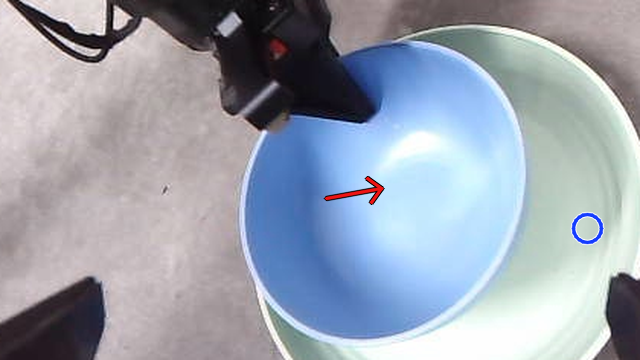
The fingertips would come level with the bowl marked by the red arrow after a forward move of 22.2 centimetres.
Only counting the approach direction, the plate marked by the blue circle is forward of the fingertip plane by 17.4 centimetres.
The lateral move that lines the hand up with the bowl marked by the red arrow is 1.4 centimetres to the right.
